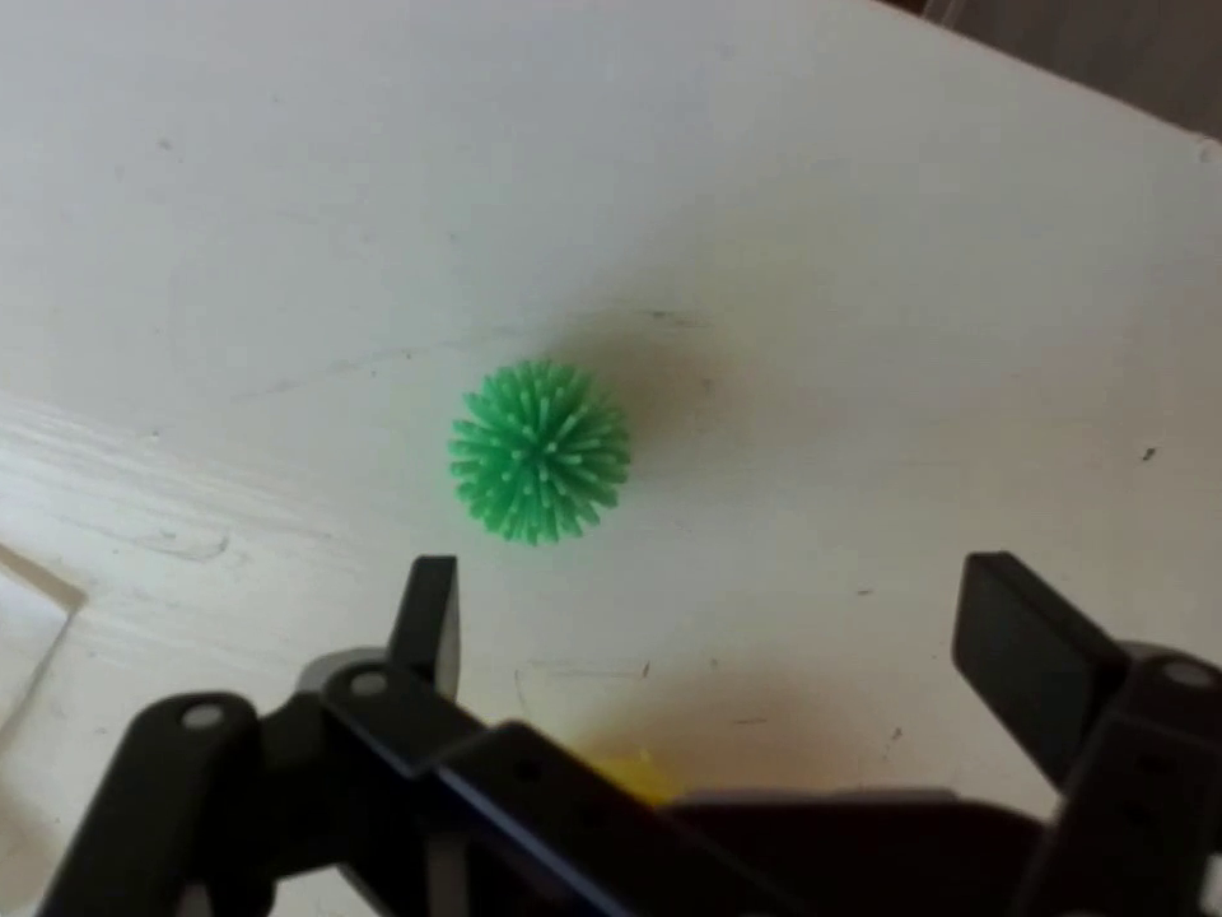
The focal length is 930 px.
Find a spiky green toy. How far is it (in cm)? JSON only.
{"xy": [540, 451], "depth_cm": 19.1}
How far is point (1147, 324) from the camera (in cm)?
21.2
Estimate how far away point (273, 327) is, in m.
0.211
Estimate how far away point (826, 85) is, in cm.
20.2
